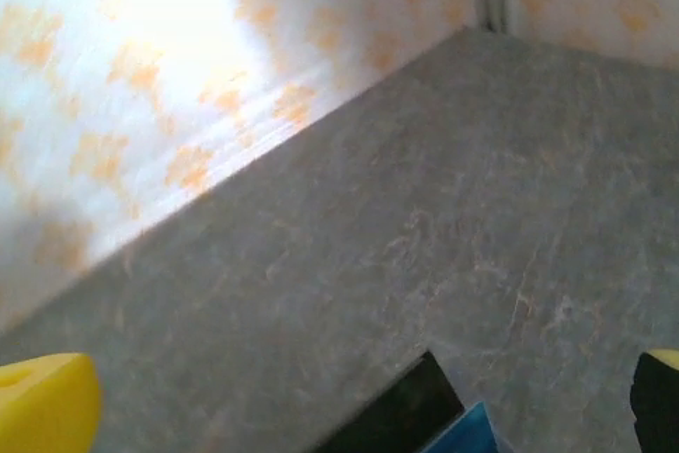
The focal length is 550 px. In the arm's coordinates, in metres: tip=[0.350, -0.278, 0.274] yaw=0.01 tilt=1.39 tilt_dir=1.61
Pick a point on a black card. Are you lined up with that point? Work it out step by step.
Black card: pixel (378, 436)
Where the gripper would land, going straight down: below the picture
Gap right in the picture ≈ -0.018 m
Gap up in the picture ≈ 0.079 m
Picture right, in the arm's axes = (cos(yaw), sin(yaw)) = (cos(0.01), sin(0.01)) = (1.000, 0.010)
Picture up, in the arm's axes = (-sin(yaw), cos(yaw)) = (-0.010, 1.000)
Move = gap right × picture right + gap up × picture up = -0.018 × (1.000, 0.010) + 0.079 × (-0.010, 1.000) = (-0.019, 0.079) m
Goal = tip + move = (0.350, -0.278) + (-0.019, 0.079) = (0.331, -0.199) m
Distance to move = √((-0.019)² + 0.079²) = 0.081 m
Lined up (within 0.02 m)? 0.081 ≥ 0.02, so no
